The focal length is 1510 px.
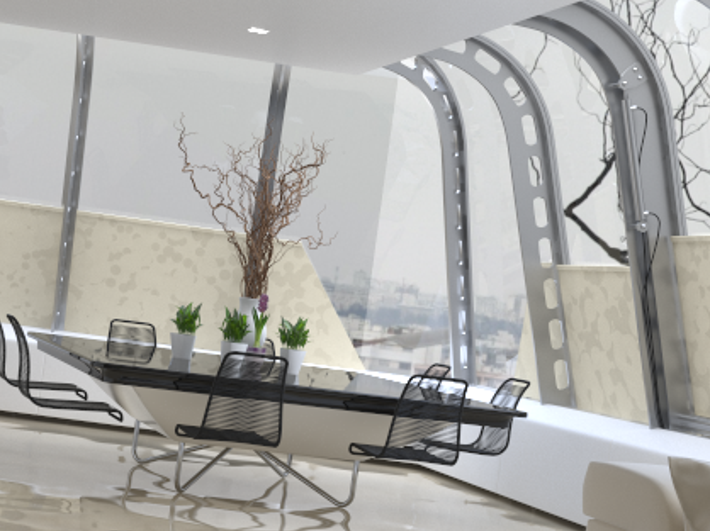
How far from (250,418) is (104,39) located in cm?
506

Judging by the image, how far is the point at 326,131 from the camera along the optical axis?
1222 cm

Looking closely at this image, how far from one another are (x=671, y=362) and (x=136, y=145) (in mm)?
4943

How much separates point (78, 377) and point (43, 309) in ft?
2.54

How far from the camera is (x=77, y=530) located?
23.0 feet

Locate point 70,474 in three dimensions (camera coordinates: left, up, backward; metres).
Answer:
(1.71, -1.25, -9.00)

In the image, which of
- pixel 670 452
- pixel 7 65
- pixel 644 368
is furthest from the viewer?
pixel 7 65

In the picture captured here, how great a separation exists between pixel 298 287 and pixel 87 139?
6.86 feet

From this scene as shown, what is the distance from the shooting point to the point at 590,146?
10236mm

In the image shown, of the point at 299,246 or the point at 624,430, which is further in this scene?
the point at 299,246

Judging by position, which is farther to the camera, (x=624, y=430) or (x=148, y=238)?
(x=148, y=238)

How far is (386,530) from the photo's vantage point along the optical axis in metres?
8.45

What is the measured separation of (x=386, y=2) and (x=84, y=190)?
4.68m

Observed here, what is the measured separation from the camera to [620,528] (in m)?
4.21

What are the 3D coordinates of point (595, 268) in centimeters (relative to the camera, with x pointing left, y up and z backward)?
(-163, -2, -1025)

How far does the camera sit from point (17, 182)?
40.0 ft

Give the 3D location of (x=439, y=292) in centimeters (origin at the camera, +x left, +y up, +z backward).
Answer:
(-70, -23, -1260)

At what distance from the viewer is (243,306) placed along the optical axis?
9.60 m

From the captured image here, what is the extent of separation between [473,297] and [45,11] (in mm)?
4406

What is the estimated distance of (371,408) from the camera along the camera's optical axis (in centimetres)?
826

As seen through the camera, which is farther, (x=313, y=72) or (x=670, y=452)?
(x=313, y=72)

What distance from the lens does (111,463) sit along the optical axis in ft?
32.1

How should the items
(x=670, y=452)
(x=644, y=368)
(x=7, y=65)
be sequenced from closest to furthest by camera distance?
(x=670, y=452)
(x=644, y=368)
(x=7, y=65)
